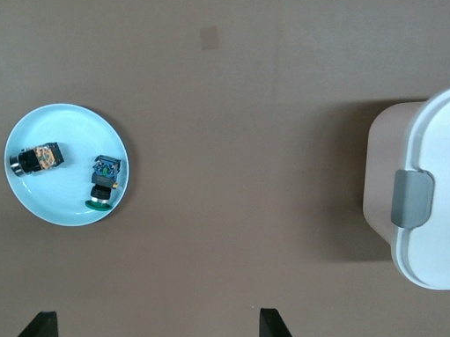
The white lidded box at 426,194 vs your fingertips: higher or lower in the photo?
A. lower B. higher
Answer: B
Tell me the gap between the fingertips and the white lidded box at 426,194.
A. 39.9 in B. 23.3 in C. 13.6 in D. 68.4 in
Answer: C
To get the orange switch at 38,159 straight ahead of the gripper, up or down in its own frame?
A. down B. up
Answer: B
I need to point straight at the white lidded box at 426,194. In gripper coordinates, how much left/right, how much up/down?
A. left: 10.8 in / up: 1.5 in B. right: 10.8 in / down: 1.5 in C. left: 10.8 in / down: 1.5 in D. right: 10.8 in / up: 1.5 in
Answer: D
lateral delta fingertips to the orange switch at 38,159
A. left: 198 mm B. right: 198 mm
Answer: A
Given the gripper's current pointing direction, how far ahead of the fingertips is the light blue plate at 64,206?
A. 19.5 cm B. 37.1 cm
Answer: B
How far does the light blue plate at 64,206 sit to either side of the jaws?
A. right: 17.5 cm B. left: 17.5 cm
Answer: B
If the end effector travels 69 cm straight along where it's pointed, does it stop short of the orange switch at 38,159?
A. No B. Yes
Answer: A
